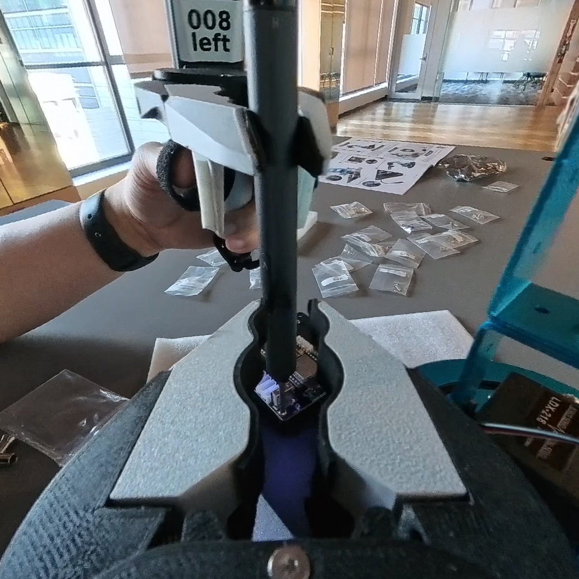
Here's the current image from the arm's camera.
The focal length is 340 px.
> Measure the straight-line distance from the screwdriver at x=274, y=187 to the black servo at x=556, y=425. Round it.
5 inches.
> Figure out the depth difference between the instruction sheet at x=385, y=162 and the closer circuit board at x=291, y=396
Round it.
23 inches.
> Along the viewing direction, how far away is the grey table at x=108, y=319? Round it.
14 inches.
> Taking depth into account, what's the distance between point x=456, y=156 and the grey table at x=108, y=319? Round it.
28 inches.
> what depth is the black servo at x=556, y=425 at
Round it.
4 inches.
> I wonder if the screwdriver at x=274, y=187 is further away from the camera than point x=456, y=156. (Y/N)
N.
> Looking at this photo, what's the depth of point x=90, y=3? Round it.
134 inches.
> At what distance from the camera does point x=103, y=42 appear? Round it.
141 inches.
